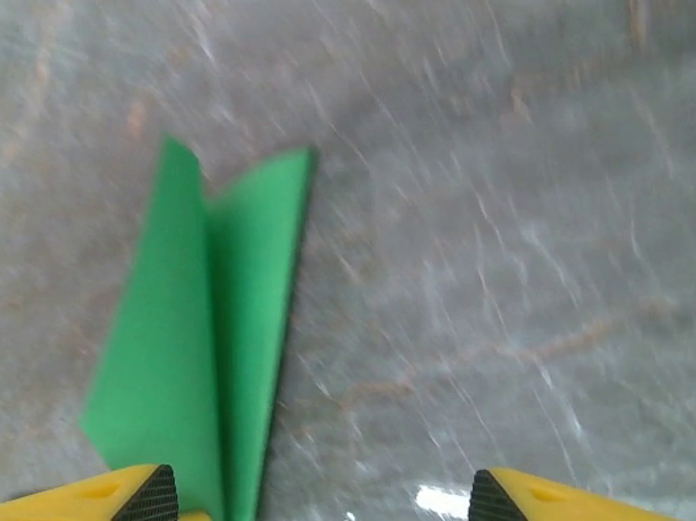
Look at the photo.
What advance is still needed to bring the fingertips level with the green sheet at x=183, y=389? Give it in cm.
8.3 centimeters
Sideways move to line up with the green sheet, please. Give it in cm.
Left: 5.0 centimeters
